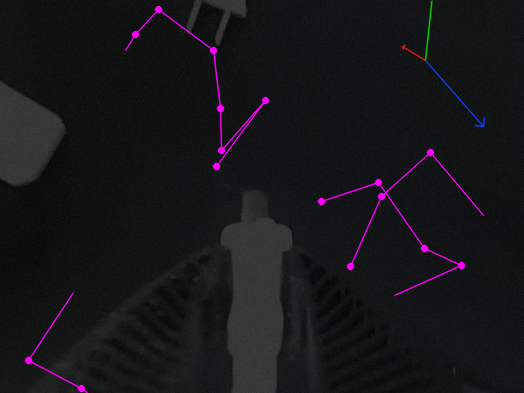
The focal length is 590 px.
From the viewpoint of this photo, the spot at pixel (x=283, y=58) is 0.24m away.
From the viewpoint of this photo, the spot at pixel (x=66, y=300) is 0.27m away.
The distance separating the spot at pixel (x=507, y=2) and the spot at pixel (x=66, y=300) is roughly 0.23m.
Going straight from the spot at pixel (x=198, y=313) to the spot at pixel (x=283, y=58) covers 0.16m.
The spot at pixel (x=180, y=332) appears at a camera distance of 0.10m.
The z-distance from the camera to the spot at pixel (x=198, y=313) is 0.10m.
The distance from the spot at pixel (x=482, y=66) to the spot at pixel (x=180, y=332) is 0.19m.
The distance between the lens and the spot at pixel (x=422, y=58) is 0.24m.
